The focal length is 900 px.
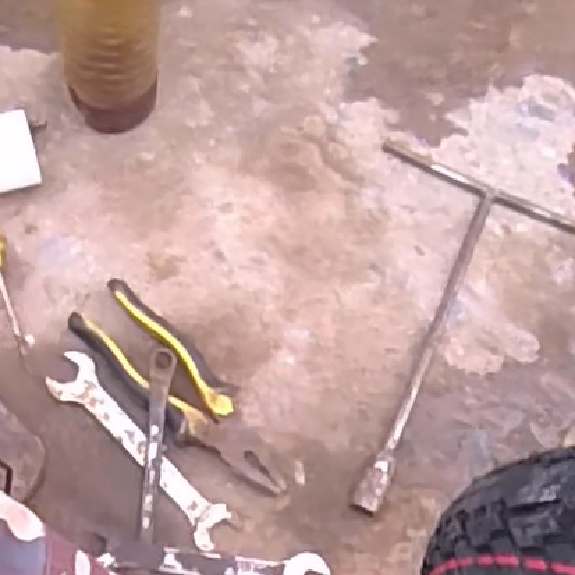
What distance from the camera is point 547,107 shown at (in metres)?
0.772

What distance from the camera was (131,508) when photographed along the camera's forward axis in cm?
60.4

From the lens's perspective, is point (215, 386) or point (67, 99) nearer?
point (215, 386)

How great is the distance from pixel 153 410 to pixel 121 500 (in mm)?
66

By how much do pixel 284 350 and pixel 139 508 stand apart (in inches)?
6.17

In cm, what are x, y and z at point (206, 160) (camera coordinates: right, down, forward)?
(-6.5, -10.2, 72.1)

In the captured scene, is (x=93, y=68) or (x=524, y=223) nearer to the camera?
(x=93, y=68)

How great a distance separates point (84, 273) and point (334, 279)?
0.191 metres

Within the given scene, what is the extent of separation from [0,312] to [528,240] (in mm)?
408

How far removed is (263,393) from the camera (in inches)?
25.73

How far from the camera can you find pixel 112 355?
0.641m

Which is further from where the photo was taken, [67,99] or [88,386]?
[67,99]

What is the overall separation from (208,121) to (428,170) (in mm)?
182

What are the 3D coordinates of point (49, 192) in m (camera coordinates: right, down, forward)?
(-0.188, -0.075, 0.697)

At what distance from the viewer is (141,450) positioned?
619 mm

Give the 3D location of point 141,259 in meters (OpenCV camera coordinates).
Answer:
(-0.112, -0.022, 0.682)

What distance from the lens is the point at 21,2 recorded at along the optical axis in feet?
2.473

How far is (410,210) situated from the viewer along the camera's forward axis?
72.5 centimetres

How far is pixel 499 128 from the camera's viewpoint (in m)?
0.762

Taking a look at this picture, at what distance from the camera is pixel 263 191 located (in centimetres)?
71.8

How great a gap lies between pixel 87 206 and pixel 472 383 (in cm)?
32.2
